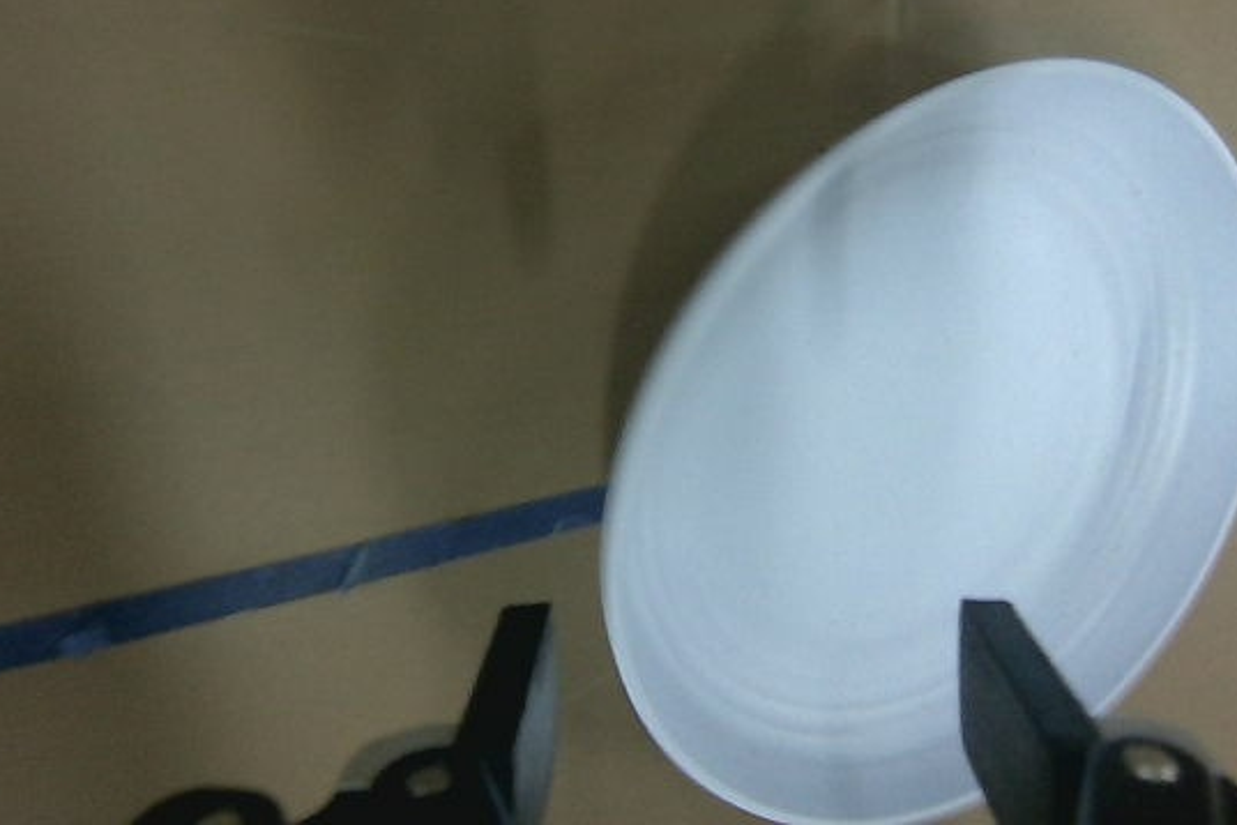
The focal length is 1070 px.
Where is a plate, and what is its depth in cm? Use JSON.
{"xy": [940, 432], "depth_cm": 28.1}
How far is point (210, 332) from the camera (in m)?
0.200
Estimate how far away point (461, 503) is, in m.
0.232
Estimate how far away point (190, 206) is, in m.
0.193
